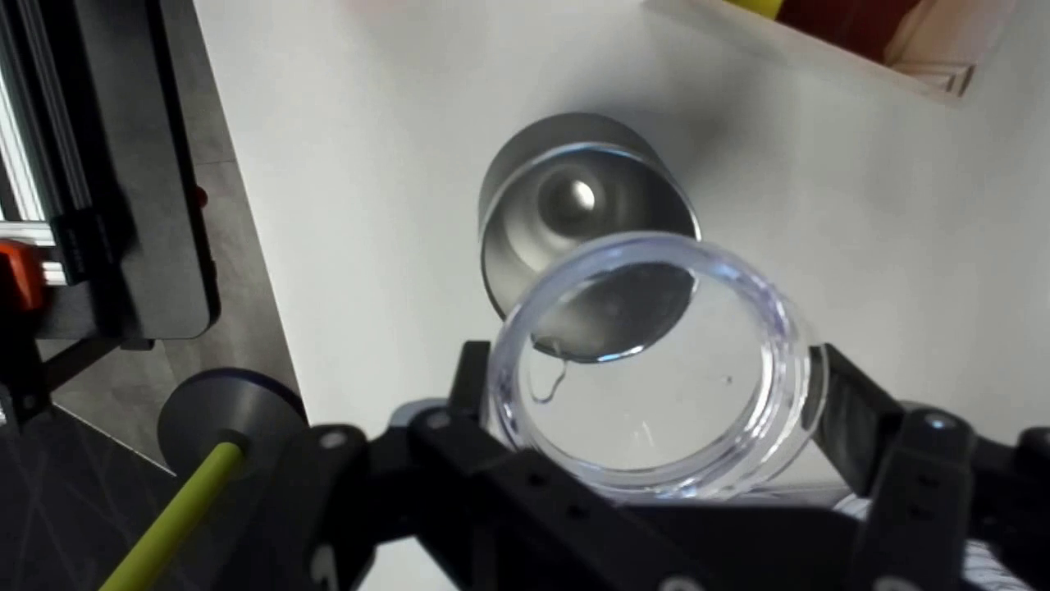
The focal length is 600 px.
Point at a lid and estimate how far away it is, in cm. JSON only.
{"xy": [679, 419], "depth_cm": 35.9}
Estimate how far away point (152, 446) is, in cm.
134.9
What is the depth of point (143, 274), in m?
0.375
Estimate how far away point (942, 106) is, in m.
0.301
